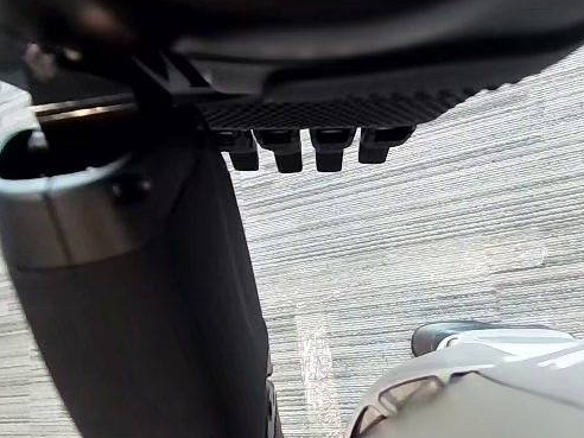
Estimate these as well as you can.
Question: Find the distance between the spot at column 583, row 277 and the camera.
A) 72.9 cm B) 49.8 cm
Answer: B

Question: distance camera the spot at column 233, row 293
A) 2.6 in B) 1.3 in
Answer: A

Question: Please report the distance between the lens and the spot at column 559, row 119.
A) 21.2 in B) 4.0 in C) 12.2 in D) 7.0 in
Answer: A

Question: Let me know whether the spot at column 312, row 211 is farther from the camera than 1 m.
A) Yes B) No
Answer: B

